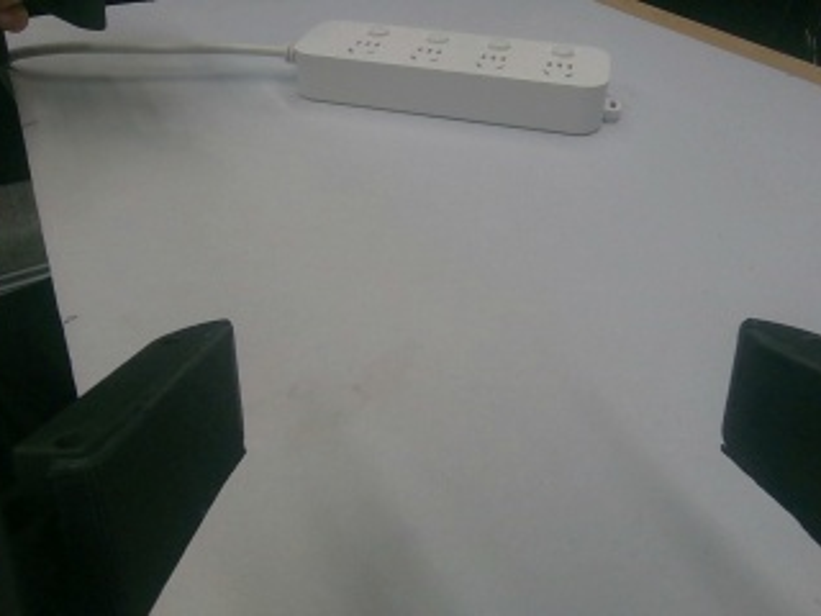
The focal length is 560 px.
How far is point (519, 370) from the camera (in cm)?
20.8
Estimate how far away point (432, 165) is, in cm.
31.4
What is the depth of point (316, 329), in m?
0.22
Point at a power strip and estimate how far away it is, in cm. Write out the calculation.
Pixel: (529, 83)
Edges: (292, 59), (606, 93)
Span in the image = √((606 − 292)² + (93 − 59)²) = 316 px
Actual span ≈ 19.6 cm
Distance from the camera = focal length × actual span / span in the image = 560 × 19.6 / 316 = 34.7 cm
